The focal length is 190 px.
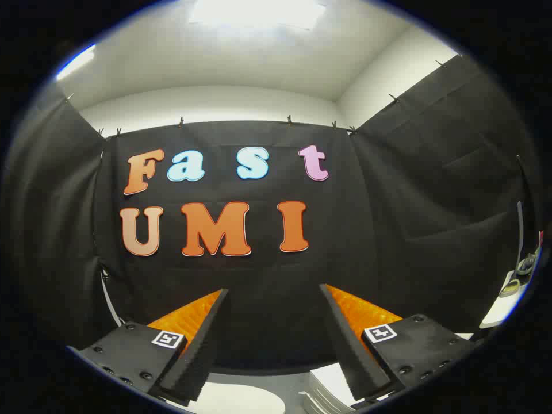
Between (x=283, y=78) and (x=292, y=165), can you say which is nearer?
(x=292, y=165)

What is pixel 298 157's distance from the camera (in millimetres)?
1196

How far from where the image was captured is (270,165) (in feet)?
3.75

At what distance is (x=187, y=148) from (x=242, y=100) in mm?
961

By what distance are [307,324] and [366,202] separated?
1.01 meters

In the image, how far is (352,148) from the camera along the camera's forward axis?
4.226 ft

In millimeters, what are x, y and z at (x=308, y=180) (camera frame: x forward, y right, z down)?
(1162, 207, -192)

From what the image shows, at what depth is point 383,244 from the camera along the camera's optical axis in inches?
41.54

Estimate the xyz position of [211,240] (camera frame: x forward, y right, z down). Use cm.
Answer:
(96.1, -35.1, 20.7)

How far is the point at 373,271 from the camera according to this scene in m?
1.05

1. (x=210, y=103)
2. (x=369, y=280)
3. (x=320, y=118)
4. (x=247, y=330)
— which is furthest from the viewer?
(x=320, y=118)

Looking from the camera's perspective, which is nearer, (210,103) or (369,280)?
(369,280)

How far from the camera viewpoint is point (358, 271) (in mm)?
1046

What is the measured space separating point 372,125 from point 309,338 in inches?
71.40

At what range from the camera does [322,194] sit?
115.8 centimetres

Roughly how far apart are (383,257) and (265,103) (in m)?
1.90

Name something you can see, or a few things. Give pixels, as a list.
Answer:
- toilet lid (238, 399)

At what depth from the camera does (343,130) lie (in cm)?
135.0
